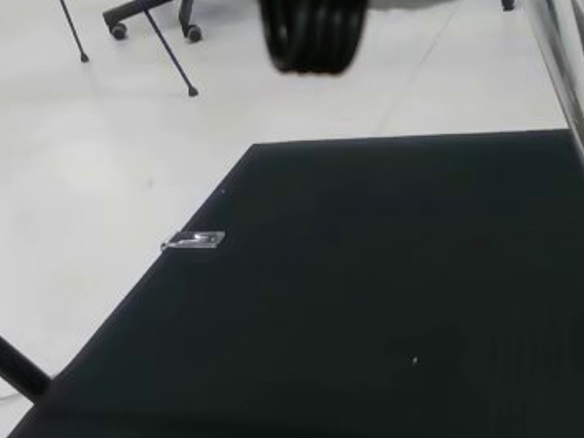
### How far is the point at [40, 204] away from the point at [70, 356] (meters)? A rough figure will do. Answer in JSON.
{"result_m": 0.7}

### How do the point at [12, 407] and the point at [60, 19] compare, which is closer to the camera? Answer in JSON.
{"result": "point at [12, 407]"}

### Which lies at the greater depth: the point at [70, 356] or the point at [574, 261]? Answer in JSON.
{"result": "point at [70, 356]"}

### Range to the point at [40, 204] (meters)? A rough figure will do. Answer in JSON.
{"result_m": 2.6}

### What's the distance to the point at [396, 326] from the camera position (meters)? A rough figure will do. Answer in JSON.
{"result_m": 0.6}

